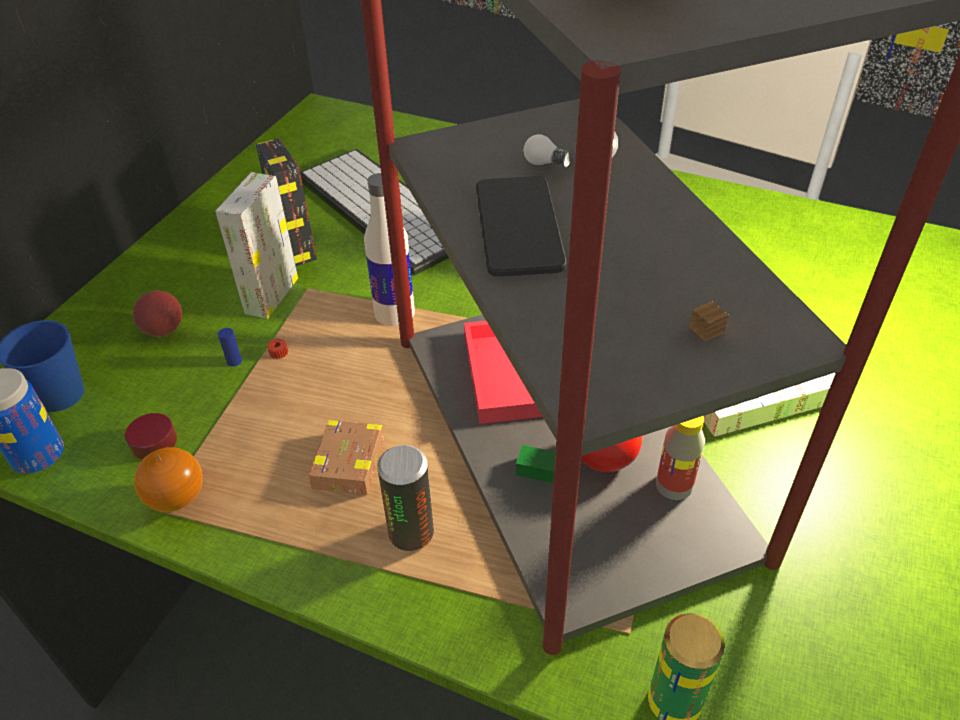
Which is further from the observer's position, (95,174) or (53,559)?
(53,559)

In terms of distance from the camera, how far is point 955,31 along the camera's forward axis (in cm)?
297.4

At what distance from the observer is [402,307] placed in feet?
3.841

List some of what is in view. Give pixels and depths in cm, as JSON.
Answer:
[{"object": "can", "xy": [685, 667], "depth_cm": 75.4}, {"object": "cube", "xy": [708, 321], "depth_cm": 73.8}]

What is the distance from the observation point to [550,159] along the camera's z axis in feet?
3.073

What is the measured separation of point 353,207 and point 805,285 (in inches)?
29.02

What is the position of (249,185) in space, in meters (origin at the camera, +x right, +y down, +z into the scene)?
(-0.321, -0.243, 1.198)

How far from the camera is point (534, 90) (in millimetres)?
3398

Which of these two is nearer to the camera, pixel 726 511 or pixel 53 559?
pixel 726 511

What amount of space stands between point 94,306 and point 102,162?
0.219 metres

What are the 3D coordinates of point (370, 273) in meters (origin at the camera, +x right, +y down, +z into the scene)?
(-0.154, -0.121, 1.206)

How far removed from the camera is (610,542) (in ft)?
3.186

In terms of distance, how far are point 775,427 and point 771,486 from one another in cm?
9.8

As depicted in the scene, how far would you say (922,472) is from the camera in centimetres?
105.6

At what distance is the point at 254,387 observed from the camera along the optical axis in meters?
1.177

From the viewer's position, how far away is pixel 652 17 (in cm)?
49.6

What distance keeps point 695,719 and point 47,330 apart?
93.0 centimetres

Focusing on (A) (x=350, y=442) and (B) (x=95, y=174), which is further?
(B) (x=95, y=174)
